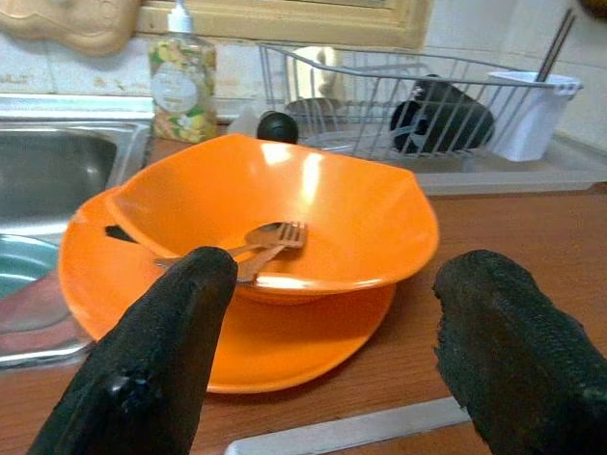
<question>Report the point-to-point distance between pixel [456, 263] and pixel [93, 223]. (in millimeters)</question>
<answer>The vector from pixel [456, 263] to pixel [93, 223] has a length of 267 mm.</answer>
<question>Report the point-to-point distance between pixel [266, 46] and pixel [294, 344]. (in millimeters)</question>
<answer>The vector from pixel [266, 46] to pixel [294, 344] has a length of 457 mm.</answer>
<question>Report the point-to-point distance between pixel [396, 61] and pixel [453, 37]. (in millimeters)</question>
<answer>The vector from pixel [396, 61] to pixel [453, 37] has a length of 120 mm.</answer>
